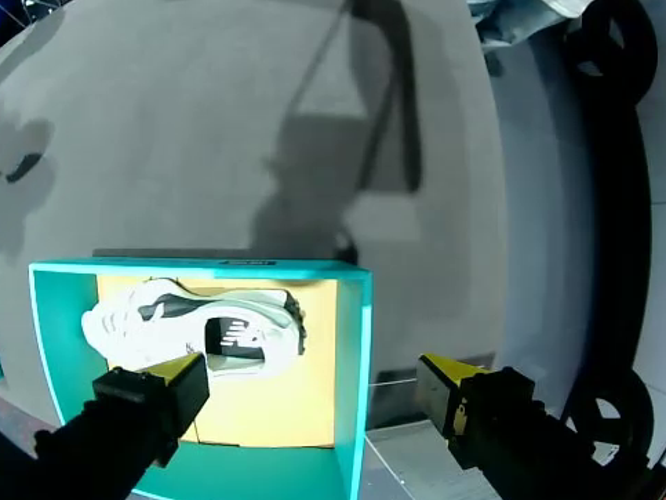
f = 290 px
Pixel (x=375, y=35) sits 14.6 inches from the camera.
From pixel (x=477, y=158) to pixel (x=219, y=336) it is 17.4 inches.
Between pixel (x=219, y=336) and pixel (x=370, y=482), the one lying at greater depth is pixel (x=370, y=482).
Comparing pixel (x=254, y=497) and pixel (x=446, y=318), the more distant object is pixel (x=446, y=318).
